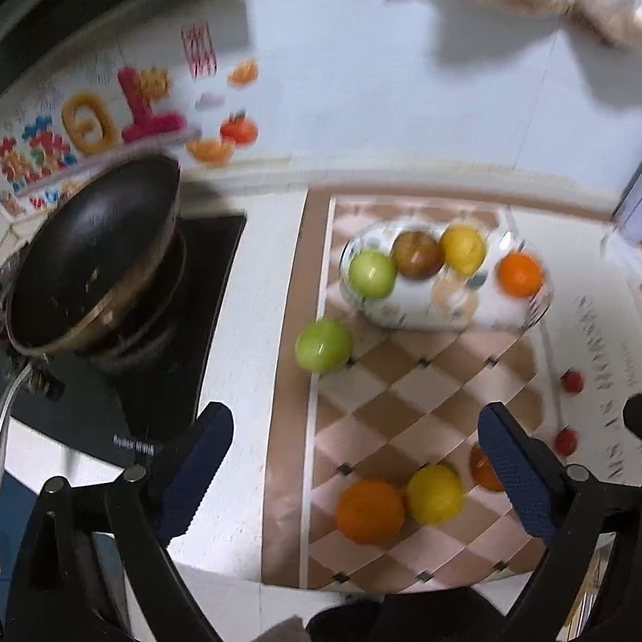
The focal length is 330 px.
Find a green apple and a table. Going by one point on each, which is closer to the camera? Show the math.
Green apple: pixel (324, 345), depth ≈ 32.3 cm
Table: pixel (267, 249), depth ≈ 45.1 cm
Compare the depths: 32.3 < 45.1
Answer: green apple
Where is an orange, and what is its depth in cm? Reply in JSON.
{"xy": [370, 510], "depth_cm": 24.5}
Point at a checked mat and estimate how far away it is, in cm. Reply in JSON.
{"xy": [405, 403], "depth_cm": 34.0}
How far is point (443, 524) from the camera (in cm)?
27.3
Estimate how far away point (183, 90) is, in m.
0.345
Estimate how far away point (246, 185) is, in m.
0.507
